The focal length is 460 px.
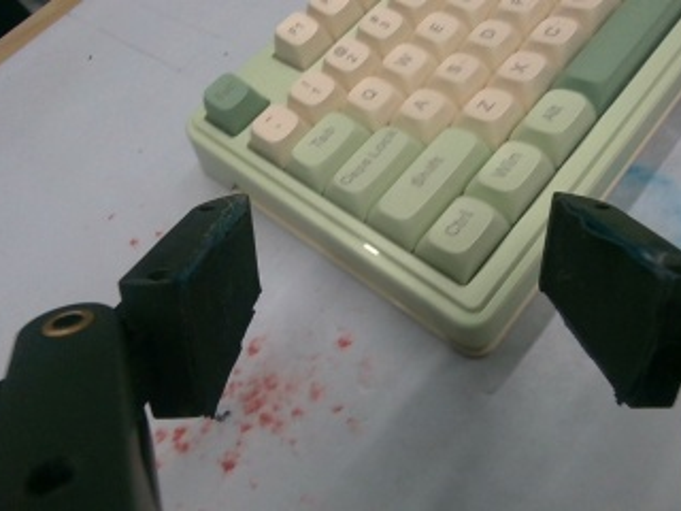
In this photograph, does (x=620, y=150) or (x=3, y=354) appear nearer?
(x=620, y=150)

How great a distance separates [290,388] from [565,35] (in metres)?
0.145

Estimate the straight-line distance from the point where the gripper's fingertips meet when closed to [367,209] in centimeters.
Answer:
3.5

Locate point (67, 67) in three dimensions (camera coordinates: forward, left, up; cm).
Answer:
(30.4, 17.2, 11.9)

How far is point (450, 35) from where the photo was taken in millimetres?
162

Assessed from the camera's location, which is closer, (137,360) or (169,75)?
(137,360)

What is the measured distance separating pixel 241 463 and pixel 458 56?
0.487ft

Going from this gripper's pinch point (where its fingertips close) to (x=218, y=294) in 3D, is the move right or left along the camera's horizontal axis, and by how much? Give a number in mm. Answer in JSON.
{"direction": "left", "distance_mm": 37}

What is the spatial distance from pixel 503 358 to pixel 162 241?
96 mm

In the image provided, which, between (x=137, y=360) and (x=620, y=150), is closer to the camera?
(x=137, y=360)

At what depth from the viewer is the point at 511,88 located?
0.143 m

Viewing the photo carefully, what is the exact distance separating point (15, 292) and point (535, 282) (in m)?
0.213

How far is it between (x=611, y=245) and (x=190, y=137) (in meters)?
0.155

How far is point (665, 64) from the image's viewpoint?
0.138m

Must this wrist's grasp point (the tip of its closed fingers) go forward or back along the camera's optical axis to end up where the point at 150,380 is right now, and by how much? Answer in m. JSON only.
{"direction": "back", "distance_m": 0.026}

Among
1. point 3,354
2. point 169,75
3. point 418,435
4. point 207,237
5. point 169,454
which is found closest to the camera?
point 207,237

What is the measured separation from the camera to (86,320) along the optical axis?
78 mm

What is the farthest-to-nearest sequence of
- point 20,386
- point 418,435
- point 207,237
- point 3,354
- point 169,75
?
point 169,75
point 3,354
point 418,435
point 207,237
point 20,386

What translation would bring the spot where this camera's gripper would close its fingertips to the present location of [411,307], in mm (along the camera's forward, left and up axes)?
(31, -8, -20)

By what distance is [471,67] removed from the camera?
5.92 inches

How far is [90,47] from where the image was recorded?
30.8cm

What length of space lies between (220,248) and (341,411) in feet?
0.234

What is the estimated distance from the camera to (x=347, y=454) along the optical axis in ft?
0.434

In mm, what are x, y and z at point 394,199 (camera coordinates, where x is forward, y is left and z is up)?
(134, -16, 16)

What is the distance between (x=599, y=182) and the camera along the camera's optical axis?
13.0cm

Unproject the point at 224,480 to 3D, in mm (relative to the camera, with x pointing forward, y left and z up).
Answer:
(140, 34, -67)

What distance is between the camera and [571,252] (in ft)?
0.309
